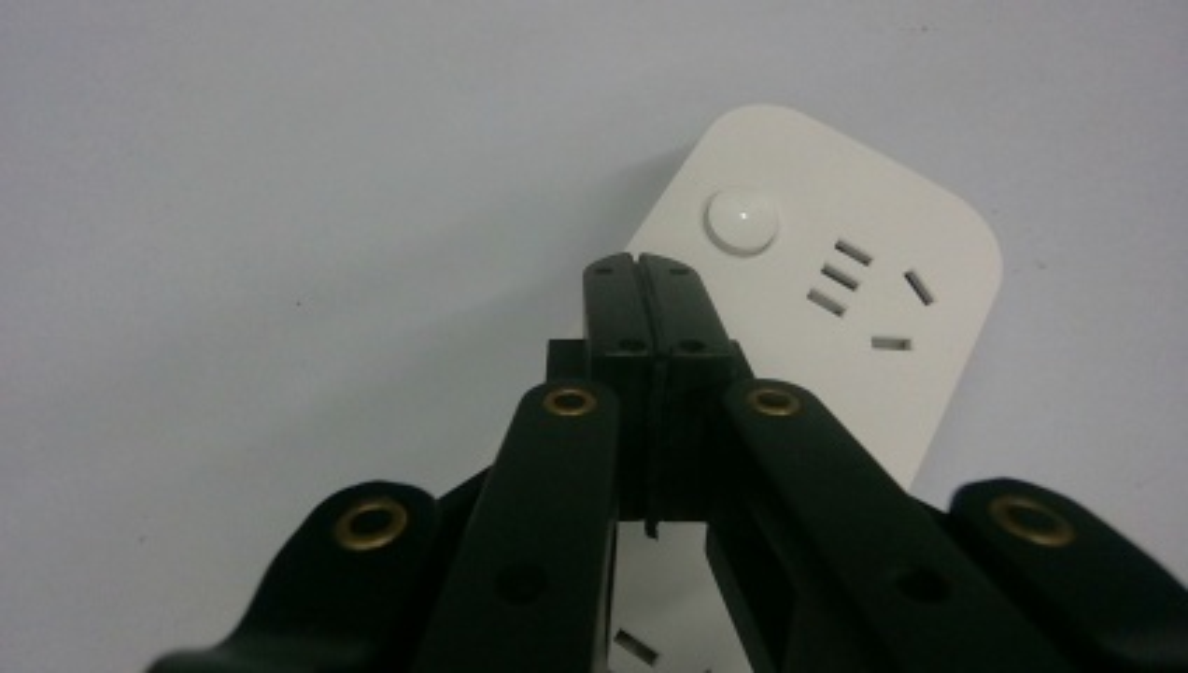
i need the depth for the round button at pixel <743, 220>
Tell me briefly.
The z-distance from the camera to the round button at pixel <743, 220> is 12.4 centimeters.
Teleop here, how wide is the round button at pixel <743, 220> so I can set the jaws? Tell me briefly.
To grasp the round button at pixel <743, 220>, the gripper must open about 1.5 centimeters.
